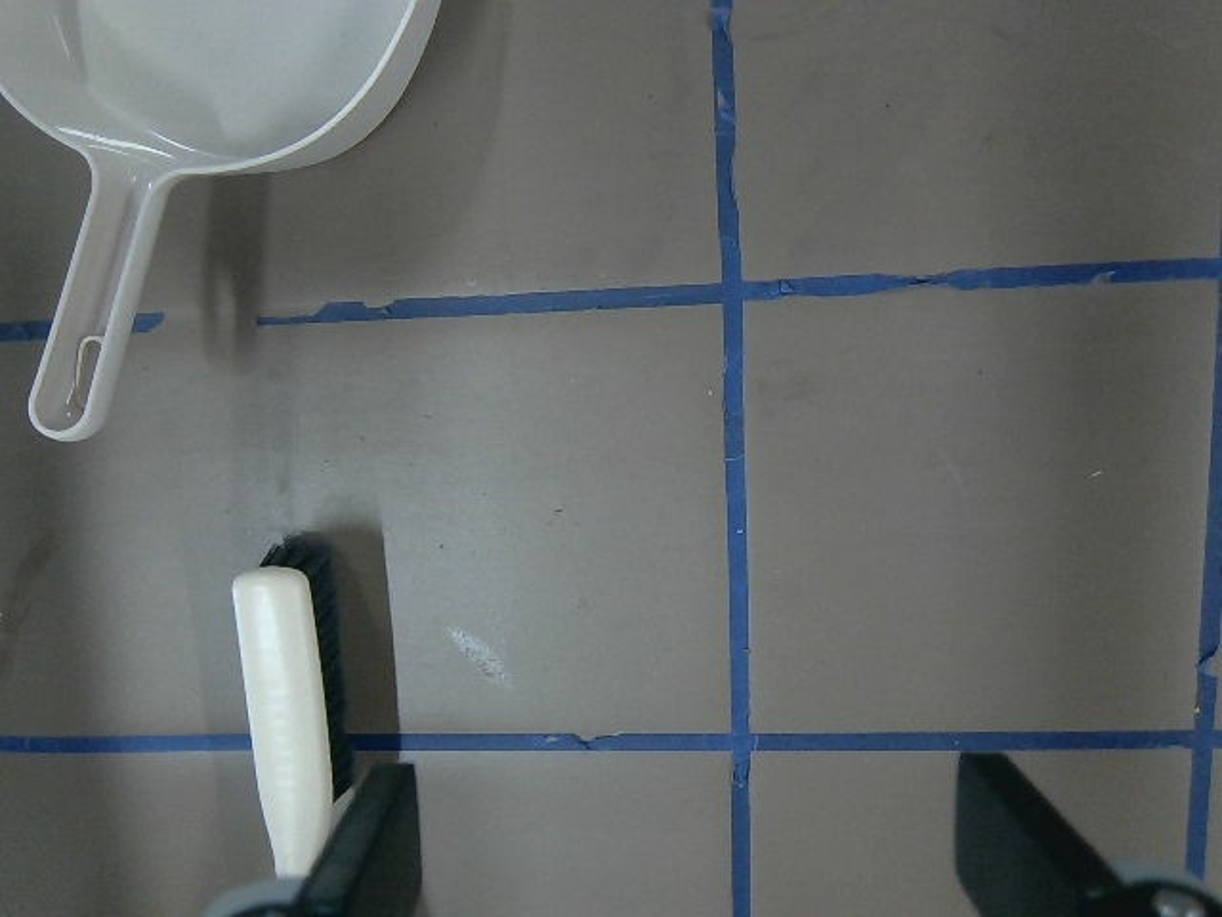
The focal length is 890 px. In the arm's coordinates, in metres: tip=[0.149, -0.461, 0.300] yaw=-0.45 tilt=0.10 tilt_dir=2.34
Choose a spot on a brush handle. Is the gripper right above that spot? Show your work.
Brush handle: pixel (273, 610)
Going straight down, the gripper lands at: (693, 522)
Offset right in the image ≈ -0.206 m
Offset up in the image ≈ -0.034 m
Image right, in the arm's axes = (cos(yaw), sin(yaw)) = (cos(-0.45), sin(-0.45)) = (0.900, -0.435)
Image up, in the arm's axes = (-sin(yaw), cos(yaw)) = (0.435, 0.900)
Move = offset right * image right + offset up * image up = -0.206 * (0.900, -0.435) + (-0.034) * (0.435, 0.900) = (-0.200, 0.059) m
New position = tip + move = (0.149, -0.461) + (-0.200, 0.059) = (-0.051, -0.402) m
Distance to move = sqrt((-0.200)^2 + 0.059^2) = 0.209 m
Lined up (within 0.02 m)? 0.209 >= 0.02, so no
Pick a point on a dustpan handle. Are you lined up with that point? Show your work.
Dustpan handle: pixel (90, 329)
Going straight down, the gripper lands at: (693, 522)
Offset right in the image ≈ -0.271 m
Offset up in the image ≈ 0.103 m
Image right, in the arm's axes = (cos(yaw), sin(yaw)) = (cos(-0.45), sin(-0.45)) = (0.900, -0.435)
Image up, in the arm's axes = (-sin(yaw), cos(yaw)) = (0.435, 0.900)
Move = offset right * image right + offset up * image up = -0.271 * (0.900, -0.435) + 0.103 * (0.435, 0.900) = (-0.199, 0.211) m
New position = tip + move = (0.149, -0.461) + (-0.199, 0.211) = (-0.050, -0.250) m
Distance to move = sqrt((-0.199)^2 + 0.211^2) = 0.290 m
Lined up (within 0.02 m)? 0.290 >= 0.02, so no
